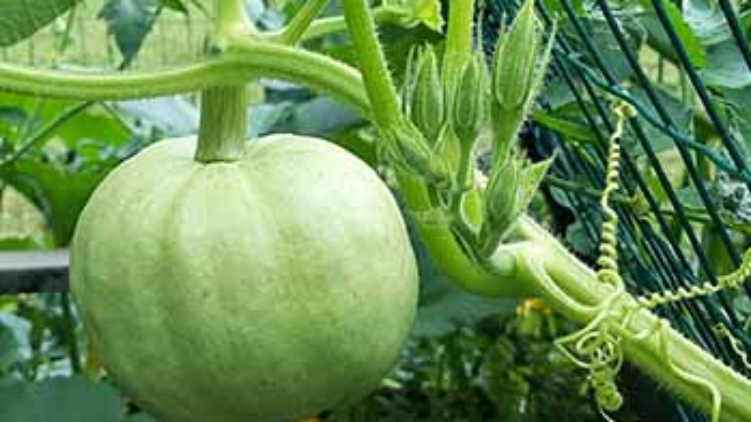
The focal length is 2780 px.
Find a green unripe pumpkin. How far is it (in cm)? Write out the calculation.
Pixel: (244, 283)
Edges: (72, 283), (416, 283)
Apparent size = 416 − 72 = 344 px
Actual size ≈ 15.9 cm
Depth = focal length × actual size / apparent size = 2780 × 15.9 / 344 = 128.5 cm
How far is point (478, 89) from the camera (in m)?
1.137
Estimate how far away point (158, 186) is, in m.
1.307
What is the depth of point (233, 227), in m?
1.276
